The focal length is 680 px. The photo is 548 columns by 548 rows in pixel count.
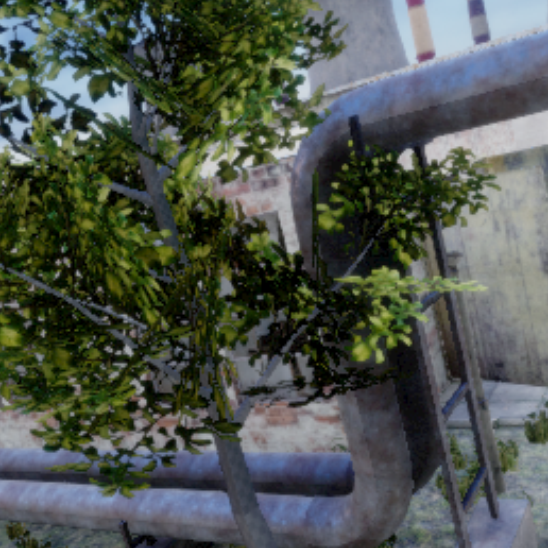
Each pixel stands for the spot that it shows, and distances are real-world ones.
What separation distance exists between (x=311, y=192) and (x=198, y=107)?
145cm

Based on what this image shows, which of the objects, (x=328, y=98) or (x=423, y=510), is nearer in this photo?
(x=423, y=510)

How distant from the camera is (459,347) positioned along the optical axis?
279 inches

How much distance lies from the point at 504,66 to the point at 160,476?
7.32 meters

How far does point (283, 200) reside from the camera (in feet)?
33.7

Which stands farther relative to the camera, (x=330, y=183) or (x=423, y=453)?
(x=423, y=453)

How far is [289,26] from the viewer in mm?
4209

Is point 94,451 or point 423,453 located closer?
point 94,451

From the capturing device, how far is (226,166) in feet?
20.3

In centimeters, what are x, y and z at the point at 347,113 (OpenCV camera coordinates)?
(64, -137, 578)

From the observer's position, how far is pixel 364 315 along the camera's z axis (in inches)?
193

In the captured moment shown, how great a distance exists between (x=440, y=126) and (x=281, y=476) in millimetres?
5072

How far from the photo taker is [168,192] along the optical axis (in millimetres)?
7106

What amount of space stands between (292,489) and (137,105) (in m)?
5.27

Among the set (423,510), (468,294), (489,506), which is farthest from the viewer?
(468,294)

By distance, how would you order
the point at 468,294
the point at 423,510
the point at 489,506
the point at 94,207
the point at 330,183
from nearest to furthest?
the point at 94,207, the point at 330,183, the point at 489,506, the point at 423,510, the point at 468,294

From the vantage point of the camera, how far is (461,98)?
5.22 metres

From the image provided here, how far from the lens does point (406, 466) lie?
21.8ft

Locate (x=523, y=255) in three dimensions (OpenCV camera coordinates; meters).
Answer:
(4.26, -0.31, 11.31)

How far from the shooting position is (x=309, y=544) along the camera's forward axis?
7235 mm

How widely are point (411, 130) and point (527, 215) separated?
6.27m

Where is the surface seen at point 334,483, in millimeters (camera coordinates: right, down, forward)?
(751, 2524, 8165)

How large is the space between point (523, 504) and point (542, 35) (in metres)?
5.14
